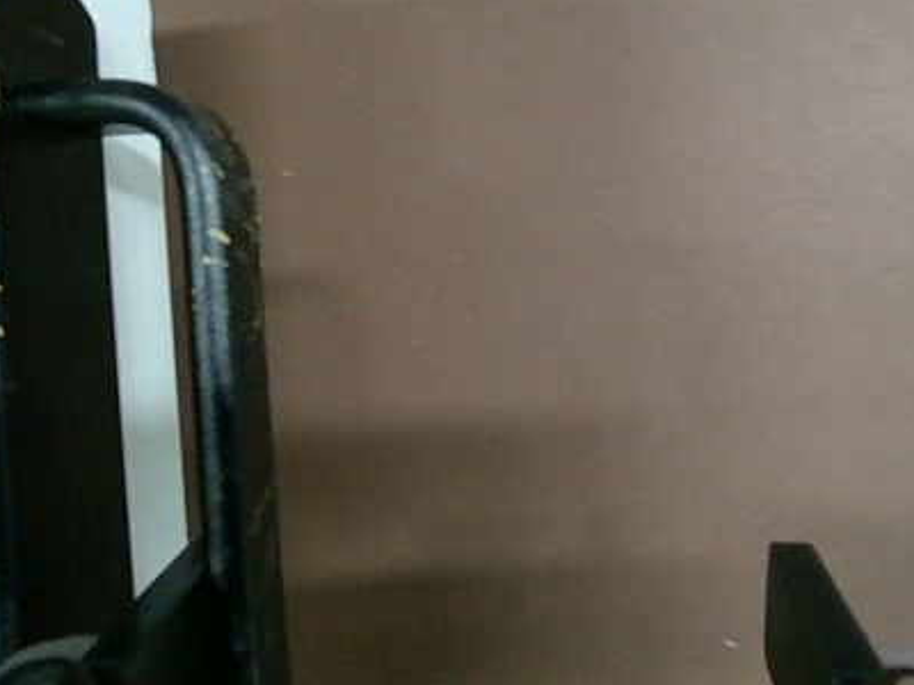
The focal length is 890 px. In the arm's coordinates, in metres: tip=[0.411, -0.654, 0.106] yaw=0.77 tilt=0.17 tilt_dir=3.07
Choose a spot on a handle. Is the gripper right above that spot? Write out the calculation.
Handle: pixel (220, 387)
Spot straight below the gripper: (574, 469)
Error right in the picture ≈ -0.038 m
Error up in the picture ≈ 0.043 m
Picture right, in the arm's axes = (cos(yaw), sin(yaw)) = (cos(0.77), sin(0.77)) = (0.718, 0.696)
Picture up, in the arm's axes = (-sin(yaw), cos(yaw)) = (-0.696, 0.718)
Move = error right × picture right + error up × picture up = -0.038 × (0.718, 0.696) + 0.043 × (-0.696, 0.718) = (-0.057, 0.004) m
New position = tip + move = (0.411, -0.654) + (-0.057, 0.004) = (0.354, -0.650) m
Length of the move = √((-0.057)² + 0.004²) = 0.057 m
Lined up (within 0.02 m)? 0.057 ≥ 0.02, so no
